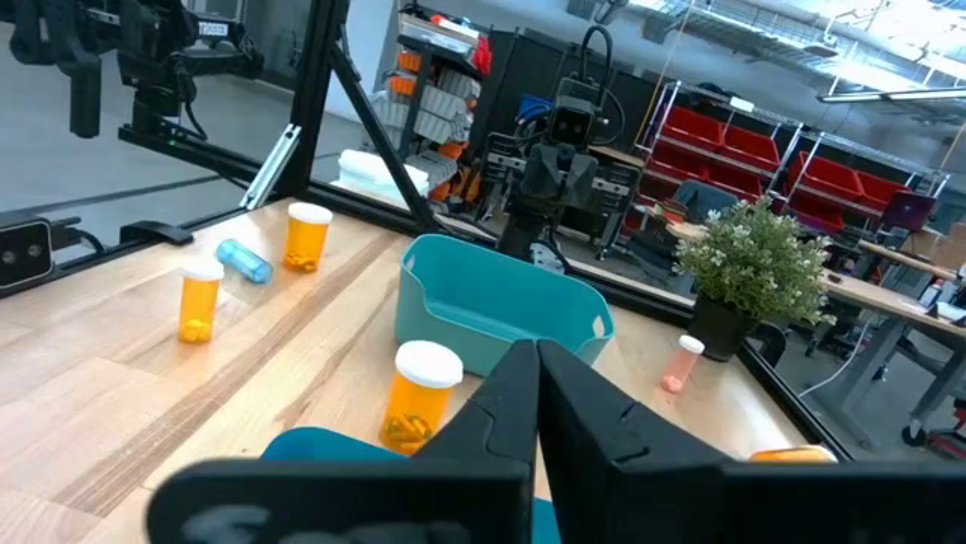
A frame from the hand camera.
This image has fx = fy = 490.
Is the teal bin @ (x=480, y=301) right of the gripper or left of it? left
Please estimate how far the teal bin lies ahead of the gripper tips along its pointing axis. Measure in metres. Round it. roughly 0.41 metres
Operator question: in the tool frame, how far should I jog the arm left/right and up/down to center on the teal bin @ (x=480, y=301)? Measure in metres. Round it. 0.02 metres left and 0.17 metres down
